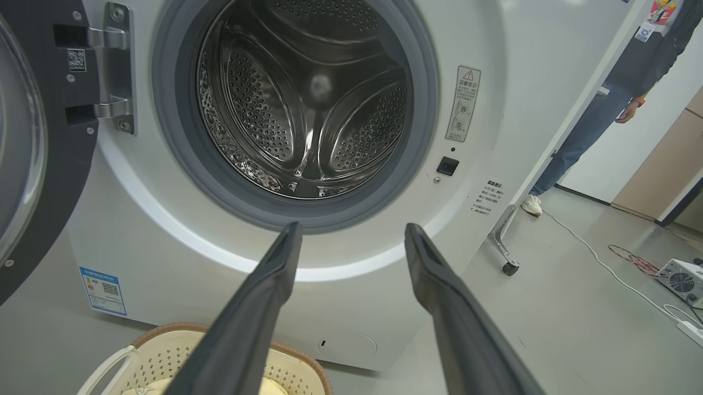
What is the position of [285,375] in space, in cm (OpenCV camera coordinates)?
(-10.1, 28.4, 41.1)

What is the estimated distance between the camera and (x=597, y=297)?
1.10m

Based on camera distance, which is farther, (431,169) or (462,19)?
(431,169)

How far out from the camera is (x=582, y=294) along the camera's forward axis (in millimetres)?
1077

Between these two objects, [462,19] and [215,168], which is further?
[215,168]

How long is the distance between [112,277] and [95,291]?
0.06m

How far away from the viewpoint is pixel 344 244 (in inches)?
15.64

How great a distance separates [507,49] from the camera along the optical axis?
0.26 meters

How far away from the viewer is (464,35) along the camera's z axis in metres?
0.27

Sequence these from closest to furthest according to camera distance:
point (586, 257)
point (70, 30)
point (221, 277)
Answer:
point (70, 30) → point (221, 277) → point (586, 257)

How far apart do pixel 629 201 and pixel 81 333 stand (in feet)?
13.93

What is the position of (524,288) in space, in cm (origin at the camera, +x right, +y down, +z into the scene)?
(65.0, 36.5, 100.1)

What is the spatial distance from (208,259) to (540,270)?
4.273 feet

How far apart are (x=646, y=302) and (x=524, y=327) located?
3.049ft

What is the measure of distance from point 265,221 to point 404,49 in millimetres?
276

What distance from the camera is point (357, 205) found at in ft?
1.19

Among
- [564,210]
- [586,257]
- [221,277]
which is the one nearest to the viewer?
[221,277]

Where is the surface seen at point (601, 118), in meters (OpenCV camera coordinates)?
(1.527, -0.441, 1.595)

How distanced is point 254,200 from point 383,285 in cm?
22.6

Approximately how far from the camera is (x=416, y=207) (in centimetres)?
36.5

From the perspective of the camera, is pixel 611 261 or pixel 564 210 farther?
pixel 564 210

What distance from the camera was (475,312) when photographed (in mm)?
70

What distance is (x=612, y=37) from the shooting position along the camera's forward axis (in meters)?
0.26
